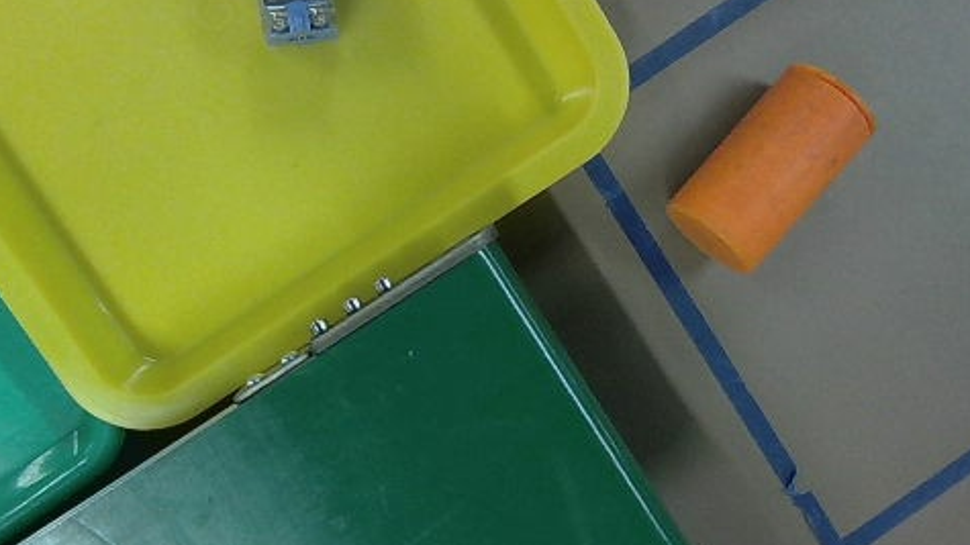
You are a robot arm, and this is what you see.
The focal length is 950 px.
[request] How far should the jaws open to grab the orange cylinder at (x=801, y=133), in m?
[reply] Best guess: 0.044m.
